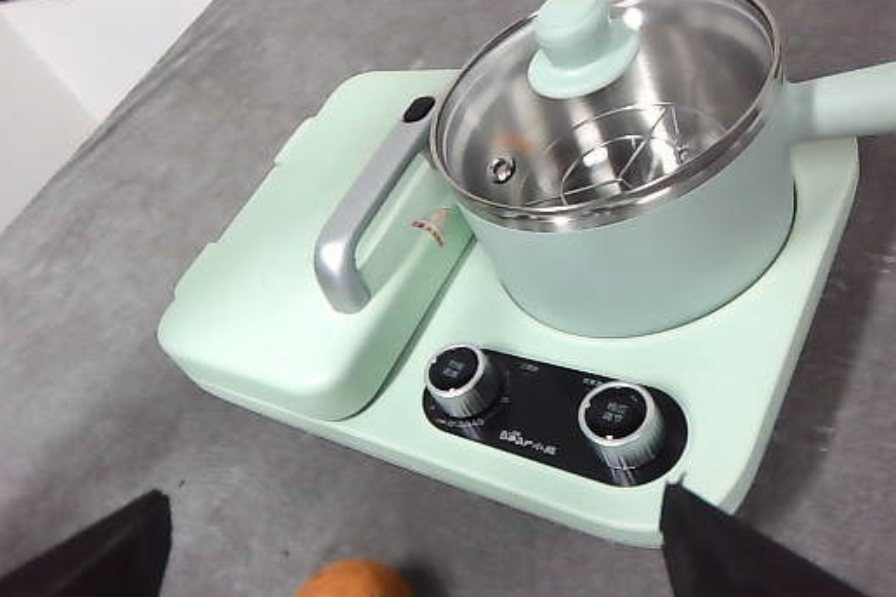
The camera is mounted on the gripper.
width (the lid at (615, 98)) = 10 cm
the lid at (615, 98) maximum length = 15 cm
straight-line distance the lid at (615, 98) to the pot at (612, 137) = 2 cm
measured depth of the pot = 36 cm
